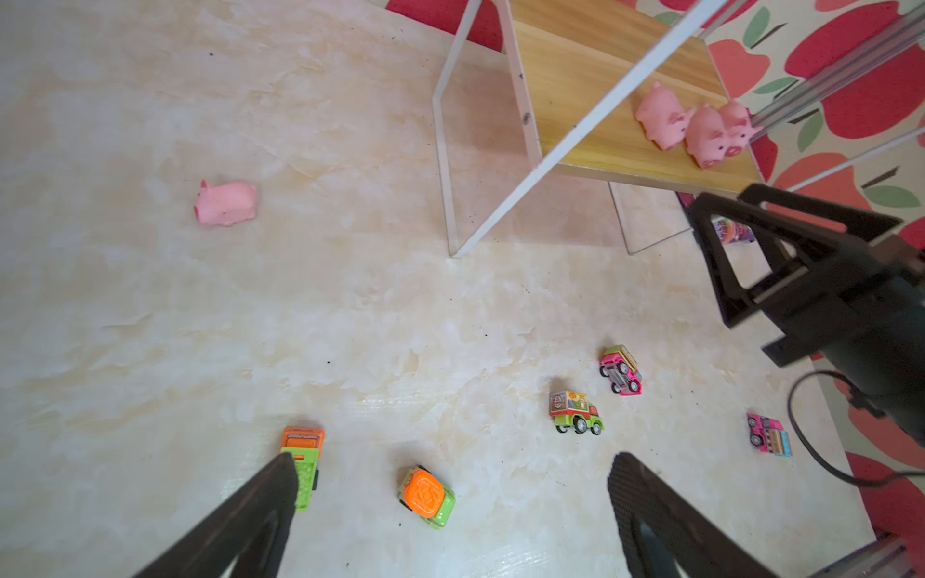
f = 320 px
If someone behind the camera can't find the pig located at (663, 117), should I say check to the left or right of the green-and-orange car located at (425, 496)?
right
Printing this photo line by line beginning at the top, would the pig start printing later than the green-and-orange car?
no
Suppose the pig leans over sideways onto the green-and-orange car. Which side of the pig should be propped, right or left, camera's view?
left
